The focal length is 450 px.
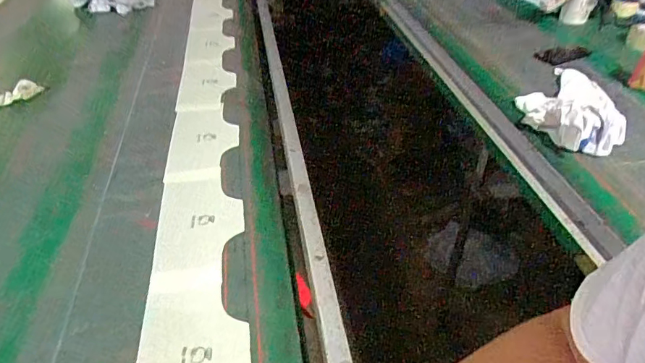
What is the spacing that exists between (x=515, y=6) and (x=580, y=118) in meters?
0.911

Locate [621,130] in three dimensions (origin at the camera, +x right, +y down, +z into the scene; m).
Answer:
(0.605, -0.103, 0.931)

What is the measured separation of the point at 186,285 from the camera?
0.692m

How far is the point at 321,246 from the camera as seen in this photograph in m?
0.781

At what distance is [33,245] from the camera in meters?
0.779

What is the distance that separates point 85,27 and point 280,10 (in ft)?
3.842

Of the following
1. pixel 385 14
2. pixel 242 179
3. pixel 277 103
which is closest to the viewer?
pixel 242 179

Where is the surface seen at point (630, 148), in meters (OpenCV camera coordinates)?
(0.627, -0.067, 0.937)

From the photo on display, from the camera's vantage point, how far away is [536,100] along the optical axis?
1.051m

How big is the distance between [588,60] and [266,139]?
0.954 metres

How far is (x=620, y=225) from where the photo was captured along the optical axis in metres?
0.781

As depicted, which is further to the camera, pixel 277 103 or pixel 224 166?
pixel 277 103

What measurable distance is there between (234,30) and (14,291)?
1.024m

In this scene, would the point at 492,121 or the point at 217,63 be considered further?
the point at 217,63

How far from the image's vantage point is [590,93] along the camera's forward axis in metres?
1.090

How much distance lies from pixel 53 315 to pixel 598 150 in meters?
1.030

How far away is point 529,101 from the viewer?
3.451 ft

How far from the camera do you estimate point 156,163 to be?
942mm

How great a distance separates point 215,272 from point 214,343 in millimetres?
125

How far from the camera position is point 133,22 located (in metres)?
1.506

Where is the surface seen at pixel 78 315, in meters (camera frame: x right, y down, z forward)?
(-0.359, 0.197, 0.643)

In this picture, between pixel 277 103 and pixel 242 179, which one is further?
pixel 277 103

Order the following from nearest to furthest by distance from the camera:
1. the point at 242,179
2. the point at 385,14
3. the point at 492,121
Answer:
the point at 242,179, the point at 492,121, the point at 385,14
